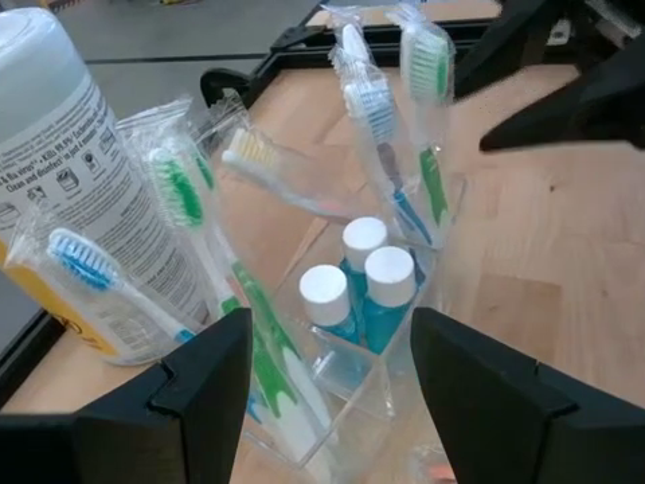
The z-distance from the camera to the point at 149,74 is 110.6 in.
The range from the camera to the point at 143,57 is 119.8 in.
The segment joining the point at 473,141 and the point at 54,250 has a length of 14.2 in.
